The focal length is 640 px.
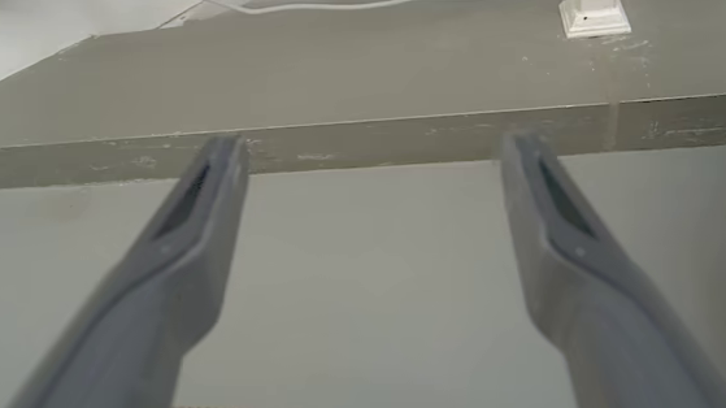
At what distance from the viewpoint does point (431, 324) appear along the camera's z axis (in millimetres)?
614

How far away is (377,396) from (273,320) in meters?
0.13

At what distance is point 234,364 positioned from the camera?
62.7cm

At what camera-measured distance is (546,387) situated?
1.822 feet

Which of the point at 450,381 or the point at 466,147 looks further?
the point at 466,147

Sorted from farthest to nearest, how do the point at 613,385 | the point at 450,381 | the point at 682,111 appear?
the point at 682,111, the point at 450,381, the point at 613,385

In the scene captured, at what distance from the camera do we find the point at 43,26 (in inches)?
36.17

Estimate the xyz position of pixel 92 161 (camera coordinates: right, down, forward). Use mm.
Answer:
(-345, -53, 809)

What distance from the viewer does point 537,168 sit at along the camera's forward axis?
0.335 ft

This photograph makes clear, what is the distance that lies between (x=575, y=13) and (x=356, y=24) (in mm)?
283

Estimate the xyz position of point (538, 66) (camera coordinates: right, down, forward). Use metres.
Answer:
(0.200, -0.156, 0.721)

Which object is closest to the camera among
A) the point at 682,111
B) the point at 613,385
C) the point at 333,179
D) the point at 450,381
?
the point at 613,385

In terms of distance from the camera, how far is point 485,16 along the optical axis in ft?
2.64

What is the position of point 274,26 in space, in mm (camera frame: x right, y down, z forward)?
(-125, -250, 880)

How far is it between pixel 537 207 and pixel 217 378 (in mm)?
574

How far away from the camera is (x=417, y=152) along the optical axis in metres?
0.74

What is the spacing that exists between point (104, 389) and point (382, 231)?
628mm

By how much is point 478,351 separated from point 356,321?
0.382 feet

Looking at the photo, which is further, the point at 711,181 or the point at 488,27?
the point at 488,27

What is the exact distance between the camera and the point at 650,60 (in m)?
0.69

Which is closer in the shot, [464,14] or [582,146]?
[582,146]

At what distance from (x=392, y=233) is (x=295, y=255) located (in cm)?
10.6

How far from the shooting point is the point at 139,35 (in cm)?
93.6
